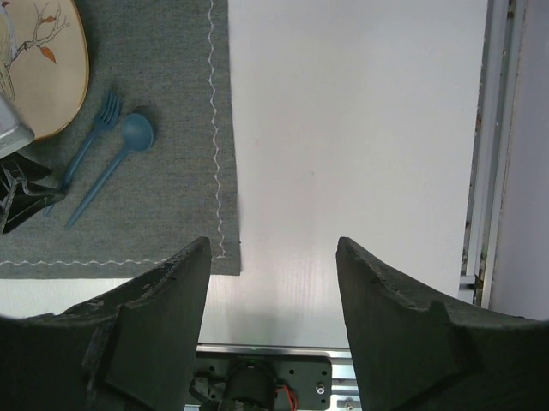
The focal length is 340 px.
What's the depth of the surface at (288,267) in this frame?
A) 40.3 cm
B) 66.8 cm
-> A)
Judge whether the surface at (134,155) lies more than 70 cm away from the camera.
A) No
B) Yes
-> A)
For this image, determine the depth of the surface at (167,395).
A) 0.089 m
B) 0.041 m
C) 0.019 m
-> A)
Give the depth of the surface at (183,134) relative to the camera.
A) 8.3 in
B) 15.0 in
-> B)
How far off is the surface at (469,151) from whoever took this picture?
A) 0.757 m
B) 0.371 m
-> B)
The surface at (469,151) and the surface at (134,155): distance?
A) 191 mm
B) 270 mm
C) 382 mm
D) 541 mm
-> C)
